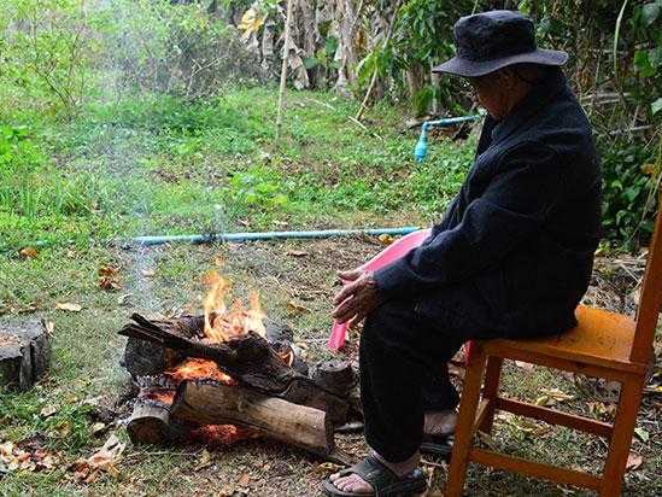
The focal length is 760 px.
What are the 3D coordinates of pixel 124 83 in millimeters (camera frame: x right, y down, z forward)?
(-2670, -2131, 9874)

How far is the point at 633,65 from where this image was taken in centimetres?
579

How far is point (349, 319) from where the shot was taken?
2.66 m

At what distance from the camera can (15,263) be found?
4.89 metres

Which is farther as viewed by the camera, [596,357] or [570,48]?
[570,48]

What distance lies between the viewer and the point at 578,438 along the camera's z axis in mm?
3292

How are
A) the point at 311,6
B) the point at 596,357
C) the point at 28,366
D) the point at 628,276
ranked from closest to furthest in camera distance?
the point at 596,357 < the point at 28,366 < the point at 628,276 < the point at 311,6

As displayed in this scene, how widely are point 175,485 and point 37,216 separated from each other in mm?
3544

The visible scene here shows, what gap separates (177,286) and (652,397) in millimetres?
2726

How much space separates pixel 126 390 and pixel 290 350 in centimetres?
76

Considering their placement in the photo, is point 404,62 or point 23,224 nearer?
point 23,224

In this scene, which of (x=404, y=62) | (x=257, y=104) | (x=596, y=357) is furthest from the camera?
(x=257, y=104)

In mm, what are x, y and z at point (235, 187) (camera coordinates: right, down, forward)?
(-837, -535, 6697)

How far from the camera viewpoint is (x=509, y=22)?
2499mm

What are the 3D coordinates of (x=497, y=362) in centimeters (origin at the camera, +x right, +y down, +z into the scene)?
(68, 47, 312)

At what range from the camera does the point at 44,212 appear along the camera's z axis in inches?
230

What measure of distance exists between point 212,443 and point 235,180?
3.97m

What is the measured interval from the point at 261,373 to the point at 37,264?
2.41m

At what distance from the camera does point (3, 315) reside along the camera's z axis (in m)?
4.22

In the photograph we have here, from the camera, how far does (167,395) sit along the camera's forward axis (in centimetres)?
320

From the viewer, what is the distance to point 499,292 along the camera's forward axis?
99.4 inches

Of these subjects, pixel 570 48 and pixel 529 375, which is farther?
pixel 570 48

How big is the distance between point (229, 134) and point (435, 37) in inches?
98.9
